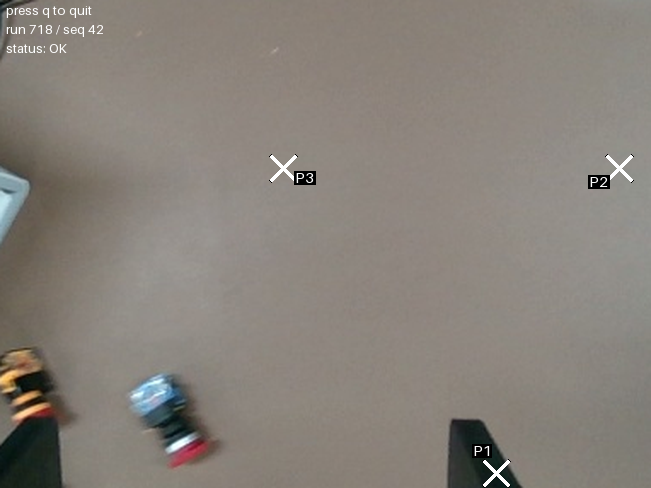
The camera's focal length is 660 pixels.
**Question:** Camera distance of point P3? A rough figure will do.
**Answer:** Maybe 24 inches.

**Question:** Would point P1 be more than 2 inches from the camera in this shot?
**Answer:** Yes.

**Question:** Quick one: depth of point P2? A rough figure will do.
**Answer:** It's 23 inches away.

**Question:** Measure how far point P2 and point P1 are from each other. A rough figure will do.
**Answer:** It comes to 20 inches.

